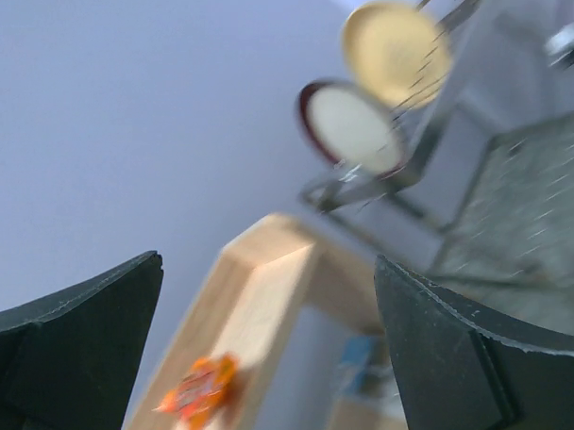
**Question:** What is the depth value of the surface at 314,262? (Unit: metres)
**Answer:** 0.382 metres

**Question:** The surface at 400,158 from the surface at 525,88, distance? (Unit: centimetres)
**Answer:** 51.9 centimetres

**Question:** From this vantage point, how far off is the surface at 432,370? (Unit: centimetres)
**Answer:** 9.2 centimetres

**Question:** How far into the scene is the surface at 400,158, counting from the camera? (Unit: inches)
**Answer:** 18.5 inches

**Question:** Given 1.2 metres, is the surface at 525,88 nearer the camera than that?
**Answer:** Yes

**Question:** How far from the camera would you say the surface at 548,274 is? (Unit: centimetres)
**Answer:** 61.6 centimetres

